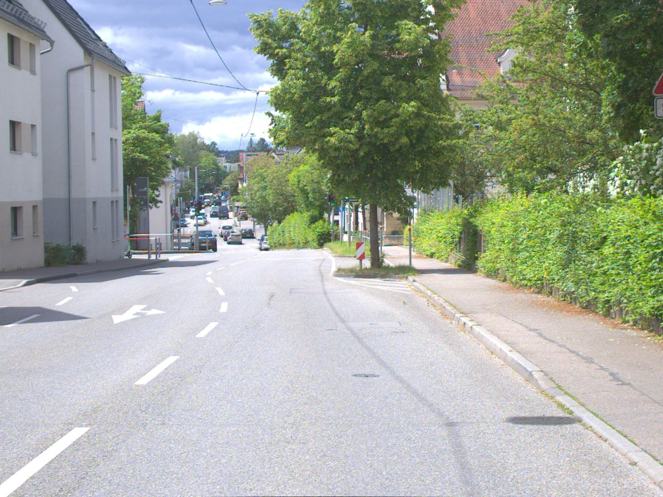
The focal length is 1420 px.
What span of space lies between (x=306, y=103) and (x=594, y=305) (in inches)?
771

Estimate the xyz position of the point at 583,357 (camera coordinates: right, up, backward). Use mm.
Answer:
(2683, -1152, -15163)

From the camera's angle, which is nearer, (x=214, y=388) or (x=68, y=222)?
(x=214, y=388)

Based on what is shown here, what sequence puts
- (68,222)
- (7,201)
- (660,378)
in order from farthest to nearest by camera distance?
(68,222)
(7,201)
(660,378)

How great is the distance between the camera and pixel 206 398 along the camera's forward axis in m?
12.6

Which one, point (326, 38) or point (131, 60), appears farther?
point (131, 60)

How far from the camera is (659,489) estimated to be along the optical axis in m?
8.18

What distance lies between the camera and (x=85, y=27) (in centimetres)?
5776

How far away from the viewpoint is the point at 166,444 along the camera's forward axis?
9956mm

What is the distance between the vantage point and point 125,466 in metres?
8.95

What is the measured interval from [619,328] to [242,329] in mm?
5763

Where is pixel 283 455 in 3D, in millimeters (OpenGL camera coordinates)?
(-326, -1399, -9640)

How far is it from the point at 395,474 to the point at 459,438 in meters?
1.64

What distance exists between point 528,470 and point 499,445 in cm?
119

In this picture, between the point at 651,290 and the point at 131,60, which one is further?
the point at 131,60

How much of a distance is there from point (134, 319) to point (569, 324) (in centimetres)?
733

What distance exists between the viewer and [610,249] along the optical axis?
20880mm

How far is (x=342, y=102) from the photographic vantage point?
4056cm

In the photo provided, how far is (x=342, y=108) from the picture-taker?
41.1 metres

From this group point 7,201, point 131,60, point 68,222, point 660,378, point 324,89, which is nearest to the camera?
point 660,378

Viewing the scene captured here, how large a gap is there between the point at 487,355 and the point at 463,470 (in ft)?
26.1

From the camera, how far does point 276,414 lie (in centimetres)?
1161

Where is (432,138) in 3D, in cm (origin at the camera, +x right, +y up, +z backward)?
(290, 313, -4066)
